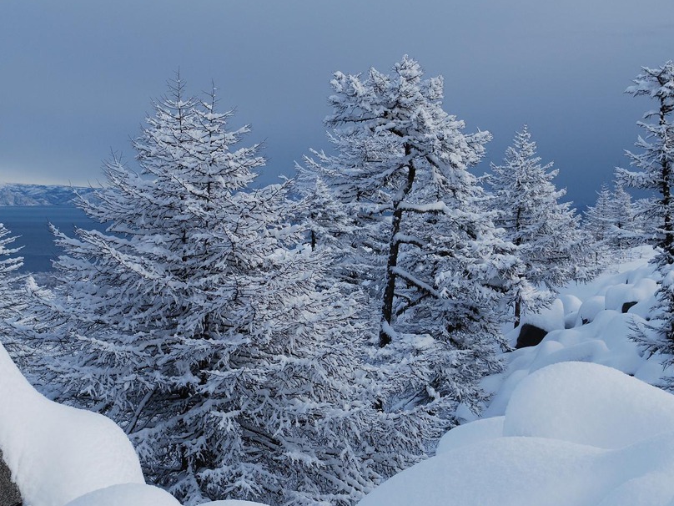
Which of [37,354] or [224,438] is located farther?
[37,354]

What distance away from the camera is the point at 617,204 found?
7405 centimetres

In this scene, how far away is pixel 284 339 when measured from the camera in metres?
9.36

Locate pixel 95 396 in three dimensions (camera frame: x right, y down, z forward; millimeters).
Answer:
(-3805, 2254, 8404)

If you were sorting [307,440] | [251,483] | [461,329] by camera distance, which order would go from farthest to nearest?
[461,329] > [307,440] > [251,483]

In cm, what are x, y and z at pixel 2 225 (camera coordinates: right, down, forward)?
(-1816, -147, 2904)

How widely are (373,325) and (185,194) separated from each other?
23.3 feet

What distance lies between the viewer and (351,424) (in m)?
8.97

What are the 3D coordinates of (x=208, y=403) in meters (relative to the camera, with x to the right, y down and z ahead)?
(-2.10, 2.45, 8.67)

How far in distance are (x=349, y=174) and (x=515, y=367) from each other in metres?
12.7

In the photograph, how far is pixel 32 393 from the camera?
4746 millimetres

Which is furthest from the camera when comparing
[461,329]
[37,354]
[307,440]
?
[461,329]

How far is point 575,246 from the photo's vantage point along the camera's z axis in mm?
27147

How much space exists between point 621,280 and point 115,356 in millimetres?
32566

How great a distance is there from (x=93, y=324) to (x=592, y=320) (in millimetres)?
22862

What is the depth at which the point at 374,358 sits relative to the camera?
12.8m

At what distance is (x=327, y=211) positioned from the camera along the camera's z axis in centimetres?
2000

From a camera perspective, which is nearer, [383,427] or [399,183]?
[383,427]

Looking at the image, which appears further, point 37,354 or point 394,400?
point 394,400

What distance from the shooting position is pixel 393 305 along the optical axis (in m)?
18.2

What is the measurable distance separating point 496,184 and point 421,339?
20452mm

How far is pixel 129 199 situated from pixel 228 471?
199 inches

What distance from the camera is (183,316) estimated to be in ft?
29.7
